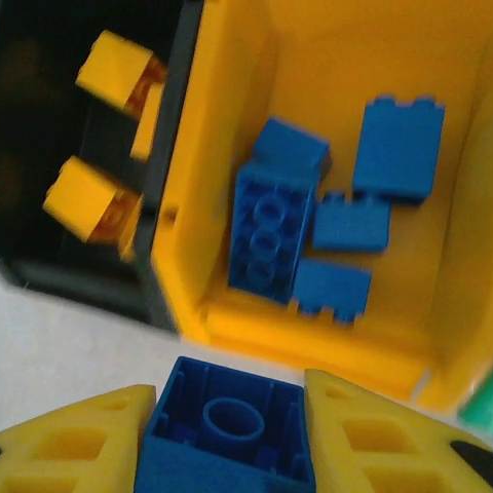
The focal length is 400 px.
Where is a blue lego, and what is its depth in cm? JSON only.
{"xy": [254, 416], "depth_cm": 7.8}
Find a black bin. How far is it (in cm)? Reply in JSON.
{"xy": [30, 118], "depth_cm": 22.3}
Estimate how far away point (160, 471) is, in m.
0.062
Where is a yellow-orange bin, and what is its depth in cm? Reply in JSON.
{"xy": [306, 62], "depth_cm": 21.7}
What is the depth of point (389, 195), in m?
0.176
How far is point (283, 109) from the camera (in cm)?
21.9
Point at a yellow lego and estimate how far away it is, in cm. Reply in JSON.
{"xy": [119, 72], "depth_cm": 22.2}
